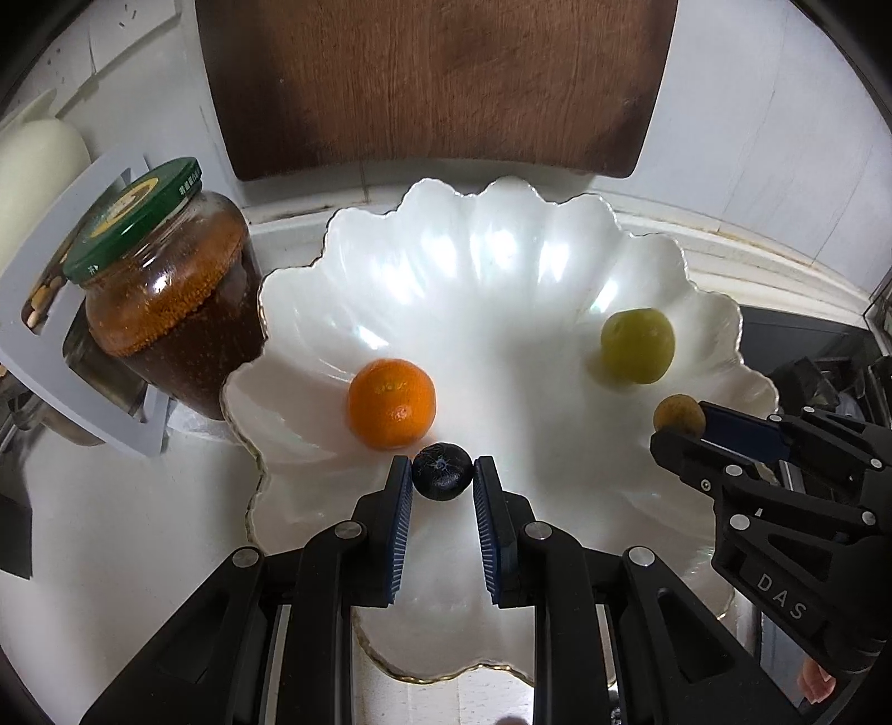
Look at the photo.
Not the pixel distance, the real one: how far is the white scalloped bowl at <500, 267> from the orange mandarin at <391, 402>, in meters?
0.13 meters
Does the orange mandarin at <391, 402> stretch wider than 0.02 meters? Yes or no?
yes
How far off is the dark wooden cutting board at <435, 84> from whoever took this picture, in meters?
0.13 meters
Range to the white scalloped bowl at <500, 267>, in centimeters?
23 centimeters
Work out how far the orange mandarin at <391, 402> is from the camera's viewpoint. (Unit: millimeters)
156 millimeters
